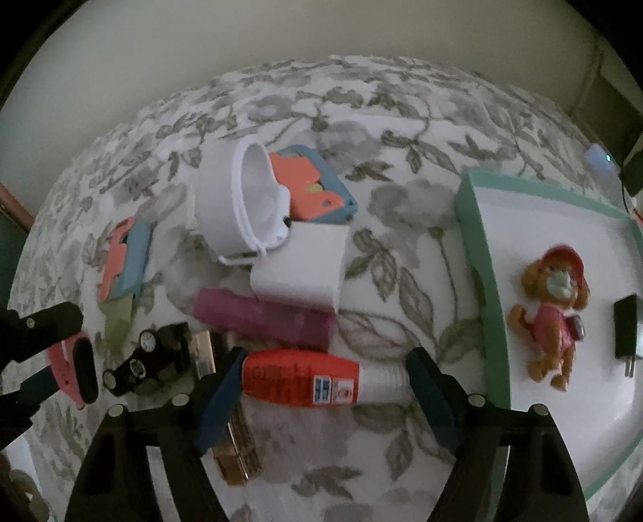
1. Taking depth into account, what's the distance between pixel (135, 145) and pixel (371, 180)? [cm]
Around 35.7 centimetres.
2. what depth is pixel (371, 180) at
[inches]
6.4 inches or so.
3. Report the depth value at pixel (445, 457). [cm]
9.6 centimetres from the camera.
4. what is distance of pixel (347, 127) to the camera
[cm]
I'd estimate 17.4 centimetres.
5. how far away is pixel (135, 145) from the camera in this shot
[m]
Close to 0.246 metres.
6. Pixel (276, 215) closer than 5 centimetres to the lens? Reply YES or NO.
NO
